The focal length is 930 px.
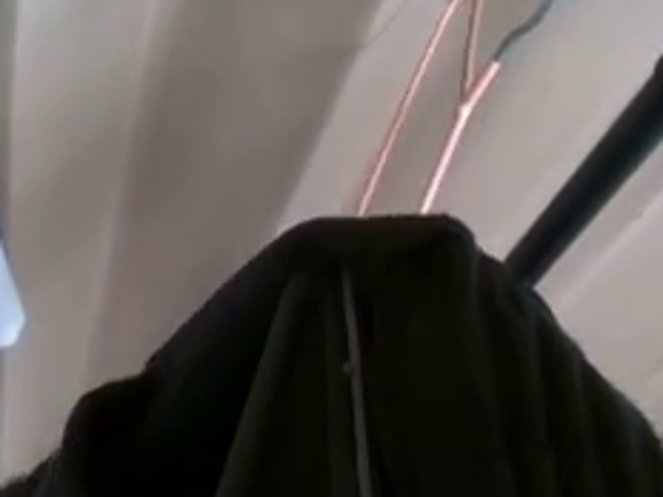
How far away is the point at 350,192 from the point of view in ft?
2.578

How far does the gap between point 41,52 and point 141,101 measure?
0.349ft

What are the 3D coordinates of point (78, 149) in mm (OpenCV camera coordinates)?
(-183, -71, 680)

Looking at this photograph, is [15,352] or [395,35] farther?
[15,352]

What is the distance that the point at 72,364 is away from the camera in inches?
36.61

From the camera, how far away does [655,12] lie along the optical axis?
2.418ft

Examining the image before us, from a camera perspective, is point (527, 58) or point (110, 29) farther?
point (527, 58)

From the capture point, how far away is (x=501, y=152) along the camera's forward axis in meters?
0.834

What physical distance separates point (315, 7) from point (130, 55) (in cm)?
12.7

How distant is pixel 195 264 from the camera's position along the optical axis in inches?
32.97

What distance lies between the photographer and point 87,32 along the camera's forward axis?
0.594m

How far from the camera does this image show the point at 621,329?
4.001 ft

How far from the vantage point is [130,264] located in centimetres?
85.0

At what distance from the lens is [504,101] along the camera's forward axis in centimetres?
78.7

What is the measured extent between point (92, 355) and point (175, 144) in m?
0.312

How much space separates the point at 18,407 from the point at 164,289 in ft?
0.674

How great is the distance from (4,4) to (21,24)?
1.7 cm

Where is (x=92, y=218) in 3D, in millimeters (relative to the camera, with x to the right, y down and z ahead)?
(-195, -24, 763)

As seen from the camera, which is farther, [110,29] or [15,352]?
[15,352]

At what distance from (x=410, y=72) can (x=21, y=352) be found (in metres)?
0.437

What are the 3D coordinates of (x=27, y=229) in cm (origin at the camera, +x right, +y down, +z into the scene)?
(-23.2, -1.4, 71.1)
